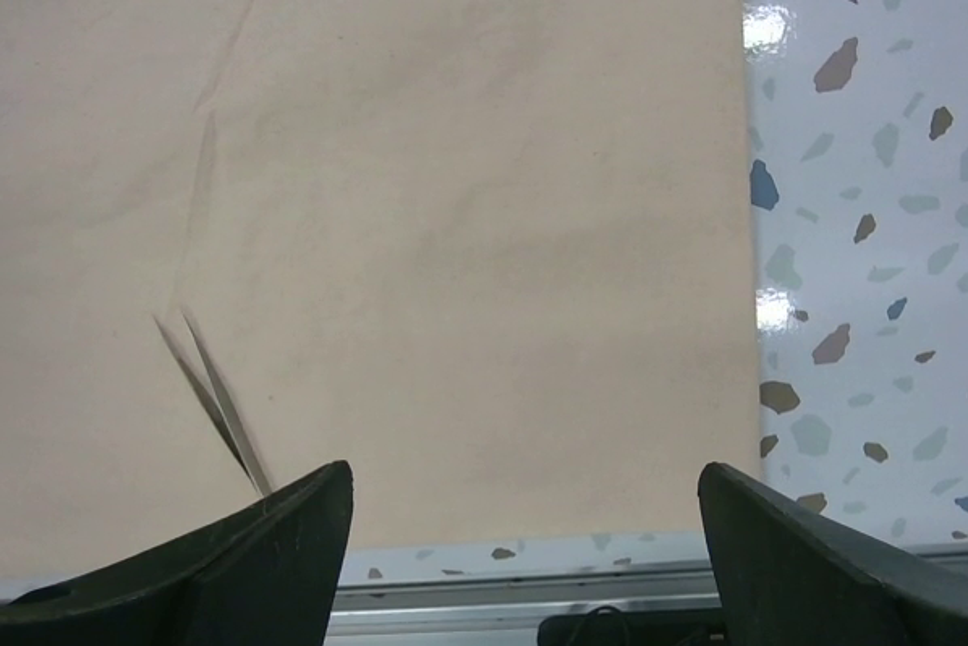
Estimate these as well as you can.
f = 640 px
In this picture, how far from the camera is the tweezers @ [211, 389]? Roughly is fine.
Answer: 34 cm
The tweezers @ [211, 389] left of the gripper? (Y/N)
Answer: Y
